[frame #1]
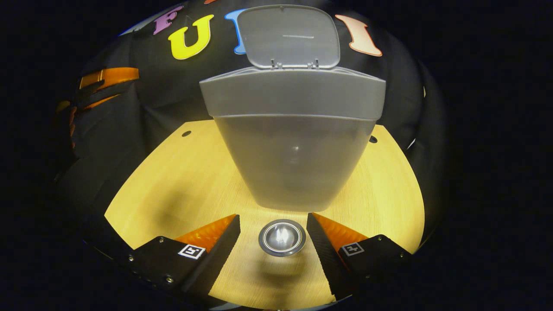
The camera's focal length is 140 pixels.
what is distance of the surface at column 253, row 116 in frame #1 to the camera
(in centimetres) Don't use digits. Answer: Twelve centimetres.
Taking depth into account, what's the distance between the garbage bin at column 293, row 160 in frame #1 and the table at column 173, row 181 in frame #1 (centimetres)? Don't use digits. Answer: Forty centimetres.
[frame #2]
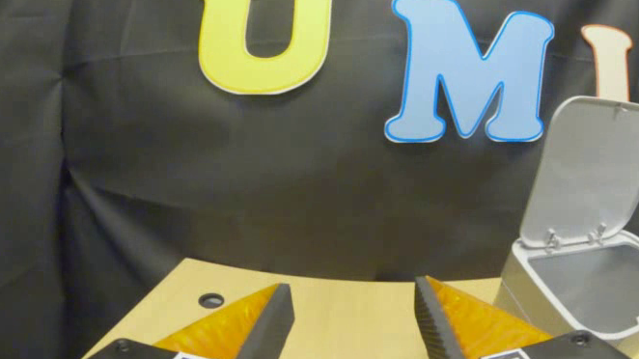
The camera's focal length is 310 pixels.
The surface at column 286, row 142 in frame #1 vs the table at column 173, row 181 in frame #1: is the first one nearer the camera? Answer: Yep.
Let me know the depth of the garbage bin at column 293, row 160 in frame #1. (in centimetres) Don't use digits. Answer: Sixteen centimetres.
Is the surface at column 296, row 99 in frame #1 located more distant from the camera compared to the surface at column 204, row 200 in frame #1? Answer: Nope.
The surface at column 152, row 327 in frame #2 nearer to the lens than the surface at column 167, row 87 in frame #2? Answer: Yep.
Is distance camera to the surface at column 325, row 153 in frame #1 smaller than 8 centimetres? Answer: Nope.
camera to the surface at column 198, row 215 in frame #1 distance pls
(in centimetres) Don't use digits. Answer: Twenty-seven centimetres.
